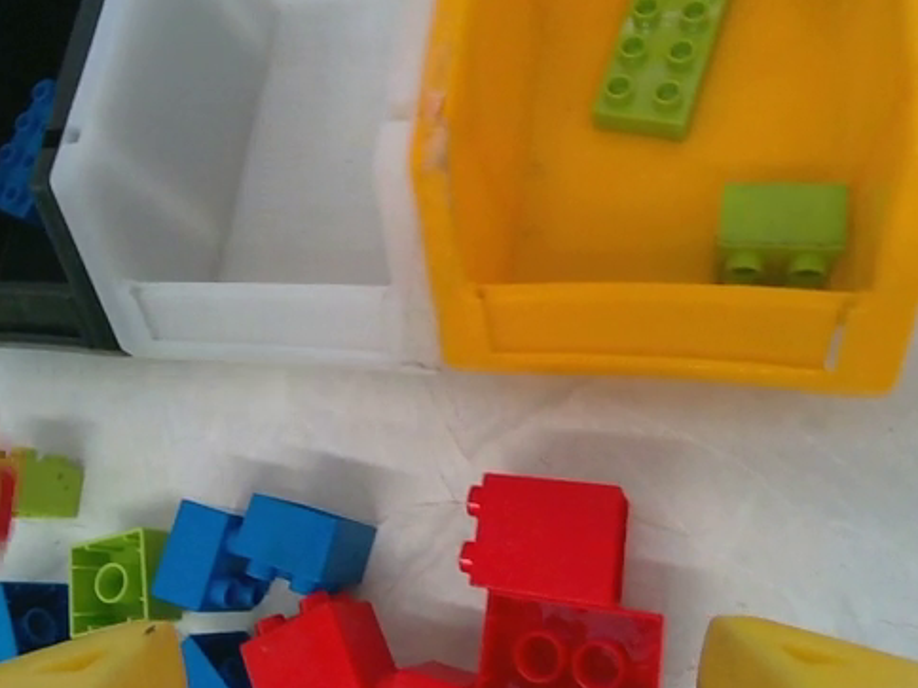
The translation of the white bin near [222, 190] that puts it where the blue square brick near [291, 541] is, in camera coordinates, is 4 centimeters to the right, 12 centimeters down and 7 centimeters back.
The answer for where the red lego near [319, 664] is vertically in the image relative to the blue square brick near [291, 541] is down.
